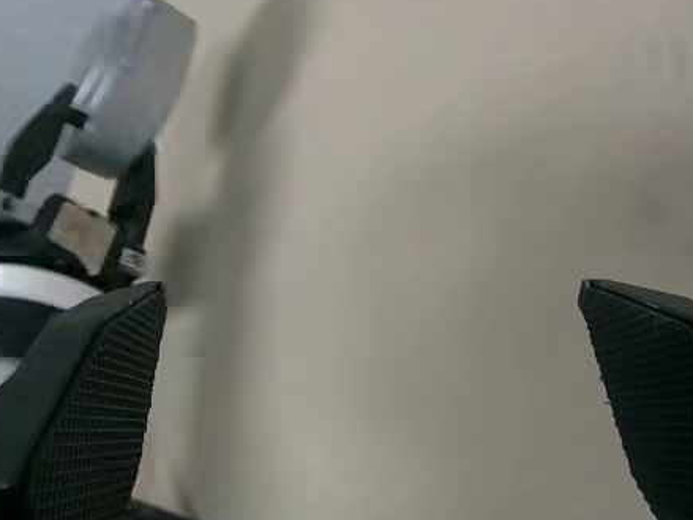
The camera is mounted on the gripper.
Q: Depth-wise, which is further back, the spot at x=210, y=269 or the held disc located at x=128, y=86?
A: spot at x=210, y=269
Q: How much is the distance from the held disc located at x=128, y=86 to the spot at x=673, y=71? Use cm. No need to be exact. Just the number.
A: 19
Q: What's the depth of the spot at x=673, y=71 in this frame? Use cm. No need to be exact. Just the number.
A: 15
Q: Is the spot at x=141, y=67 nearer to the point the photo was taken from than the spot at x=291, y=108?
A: Yes
